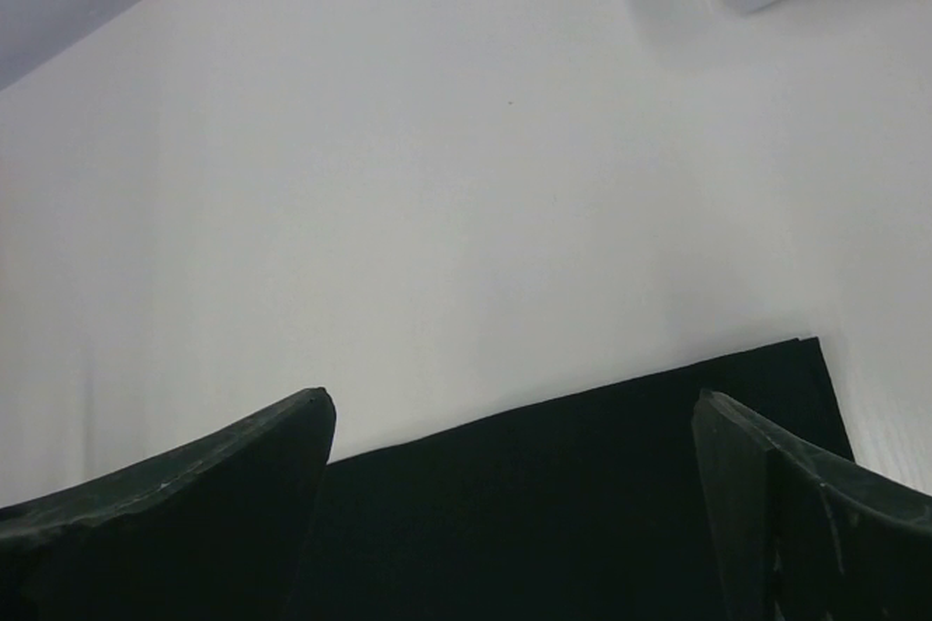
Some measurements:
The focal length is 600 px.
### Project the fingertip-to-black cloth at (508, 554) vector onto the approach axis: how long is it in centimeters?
roughly 2.7cm

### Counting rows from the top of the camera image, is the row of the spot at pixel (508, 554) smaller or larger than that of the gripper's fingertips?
larger

